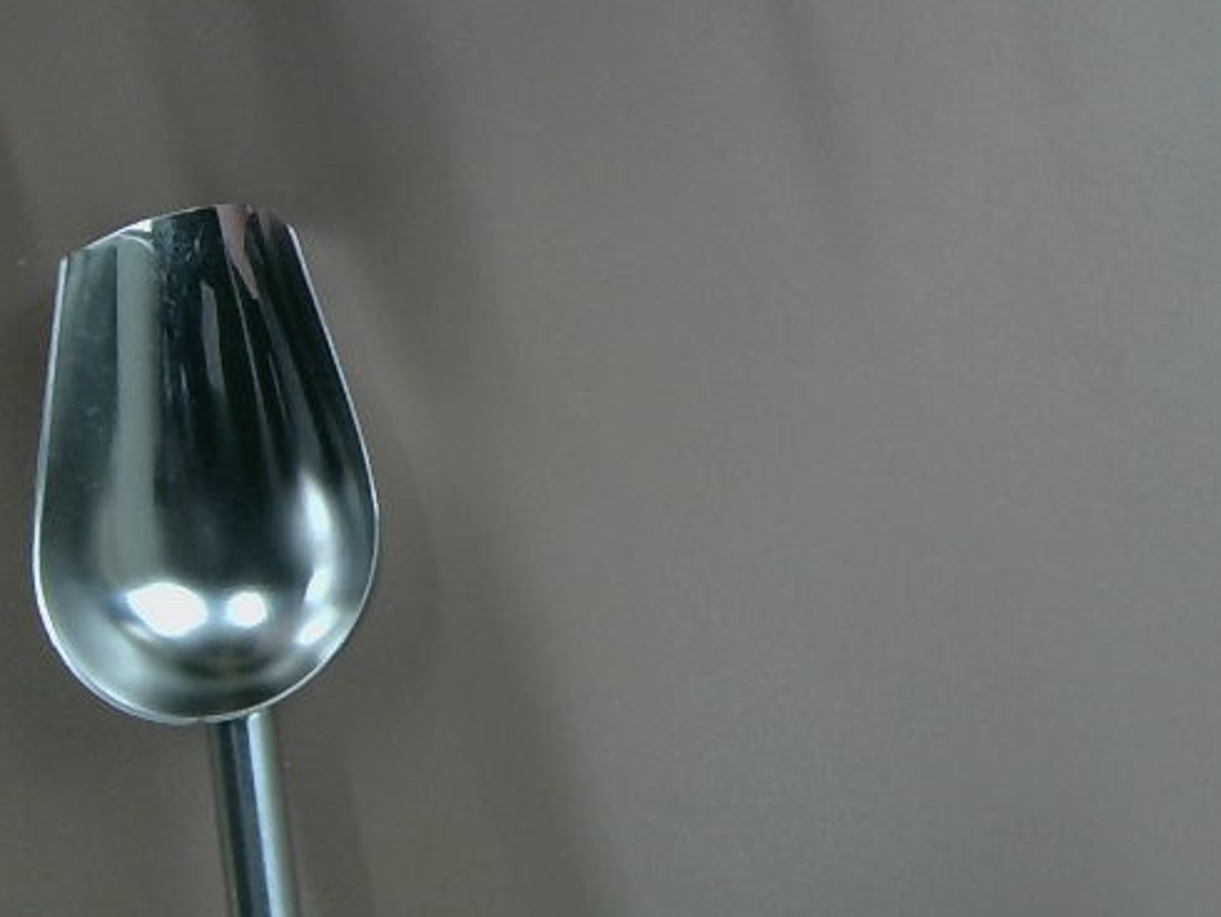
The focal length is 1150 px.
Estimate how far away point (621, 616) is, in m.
0.366
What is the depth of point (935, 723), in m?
0.368
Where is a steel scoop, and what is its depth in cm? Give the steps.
Location: (195, 474)
Endpoints: (33, 563), (377, 563)
Apparent size = 377 - 33 = 344 px
Physical size ≈ 9.7 cm
Depth = focal length · physical size / apparent size = 1150 · 9.7 / 344 = 32.4 cm
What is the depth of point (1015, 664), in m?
0.367
